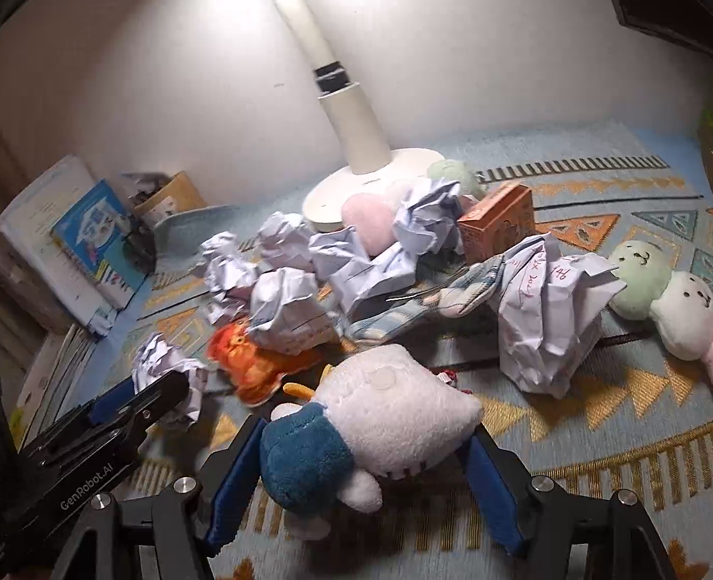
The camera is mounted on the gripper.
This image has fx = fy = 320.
The orange carton at (500, 220) is how far from the camera?
Maybe 15.9 centimetres.
The white plush toy at (377, 426) is how far from the camera?
Maybe 9.2 centimetres.
The spot at pixel (240, 486) is how far from the camera?
Maybe 7.4 centimetres.
The spot at pixel (216, 517) is how far from the camera?
Maybe 5.6 centimetres.
